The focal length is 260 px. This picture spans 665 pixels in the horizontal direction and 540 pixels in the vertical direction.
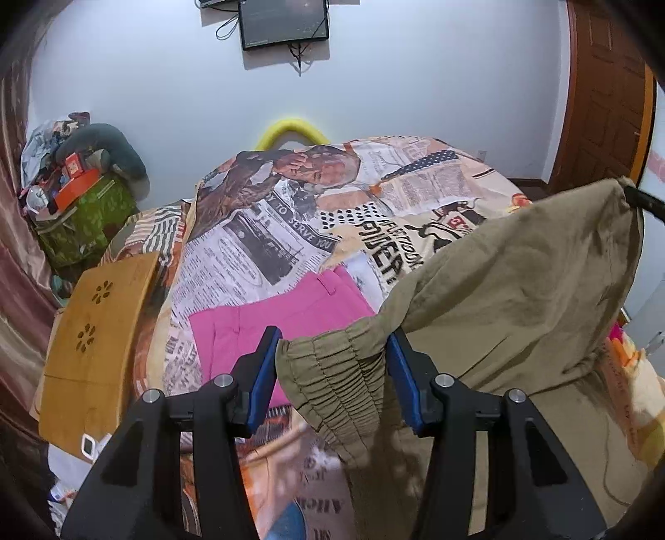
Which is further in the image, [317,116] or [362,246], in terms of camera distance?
[317,116]

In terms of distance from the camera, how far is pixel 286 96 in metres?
1.05

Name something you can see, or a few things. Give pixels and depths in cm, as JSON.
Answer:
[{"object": "pants", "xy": [520, 291], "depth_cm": 11.2}]

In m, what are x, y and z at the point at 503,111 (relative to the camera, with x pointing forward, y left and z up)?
(1.227, -1.172, 1.079)

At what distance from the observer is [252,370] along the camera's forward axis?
3.19 inches

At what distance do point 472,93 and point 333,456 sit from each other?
5.886 feet

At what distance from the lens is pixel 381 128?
1.27 metres

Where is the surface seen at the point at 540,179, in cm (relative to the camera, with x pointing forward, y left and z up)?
(167.8, -191.4, 82.1)

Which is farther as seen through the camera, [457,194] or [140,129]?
[140,129]

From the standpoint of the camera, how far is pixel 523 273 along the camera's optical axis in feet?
0.38

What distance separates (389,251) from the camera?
0.37 m

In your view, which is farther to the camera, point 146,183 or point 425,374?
point 146,183

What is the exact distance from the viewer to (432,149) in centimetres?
53.2

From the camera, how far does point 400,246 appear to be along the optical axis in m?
0.36

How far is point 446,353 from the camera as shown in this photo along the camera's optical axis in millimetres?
113

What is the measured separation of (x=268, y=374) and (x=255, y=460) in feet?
0.72

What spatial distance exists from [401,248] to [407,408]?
0.31m

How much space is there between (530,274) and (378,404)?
10.9cm
